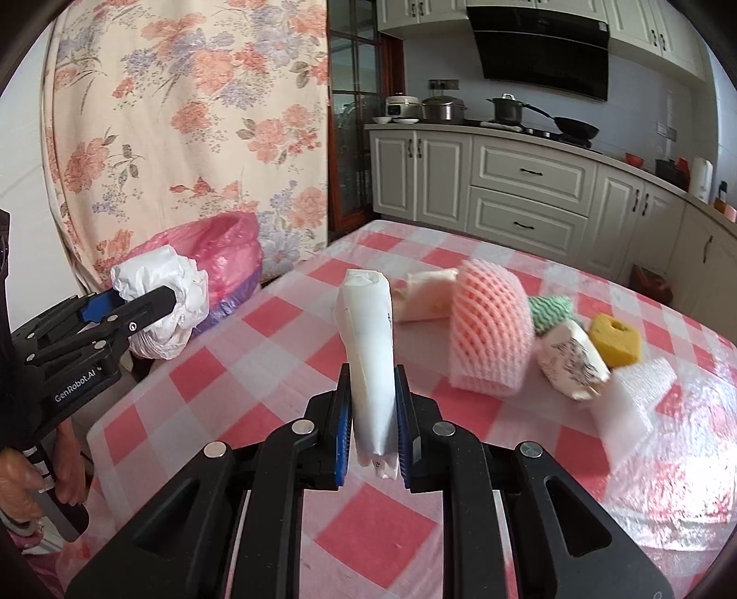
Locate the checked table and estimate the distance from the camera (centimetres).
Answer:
column 258, row 369, 25.1 centimetres
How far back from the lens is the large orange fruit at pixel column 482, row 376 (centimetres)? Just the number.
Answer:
Can't see any large orange fruit
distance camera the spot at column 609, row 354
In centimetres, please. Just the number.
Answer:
19.9
